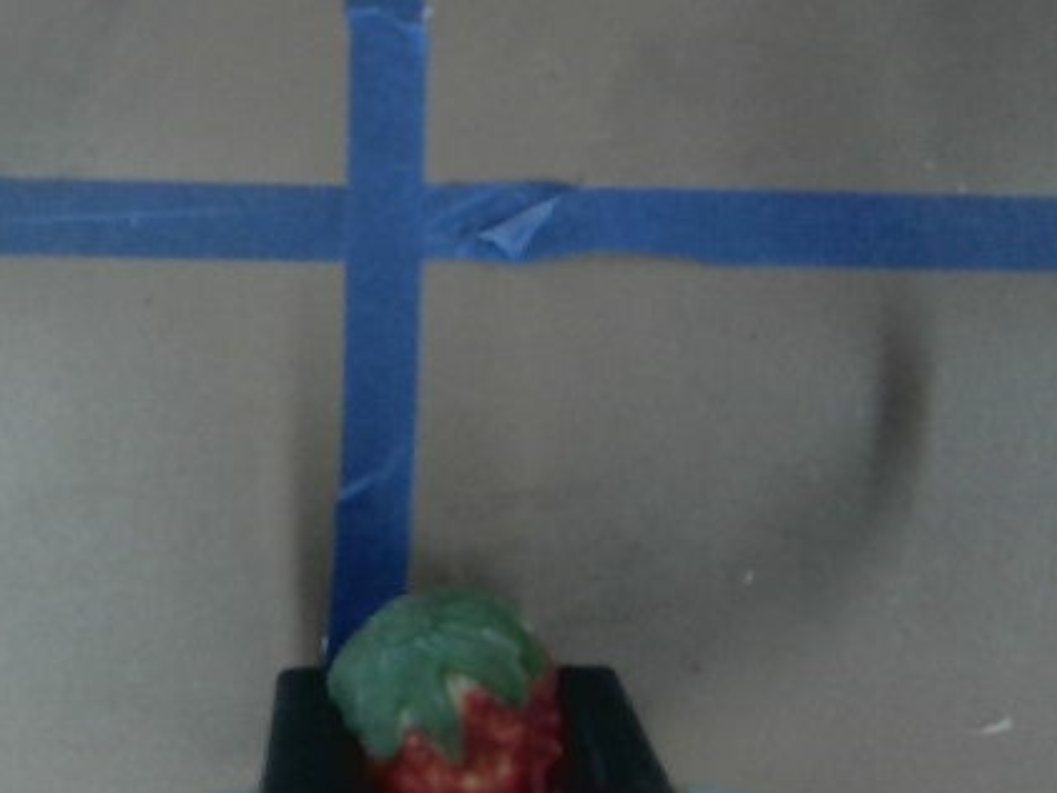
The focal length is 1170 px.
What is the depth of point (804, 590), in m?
0.160
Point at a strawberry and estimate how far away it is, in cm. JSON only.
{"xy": [440, 688], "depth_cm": 13.6}
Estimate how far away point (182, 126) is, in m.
0.149
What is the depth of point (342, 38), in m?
0.148
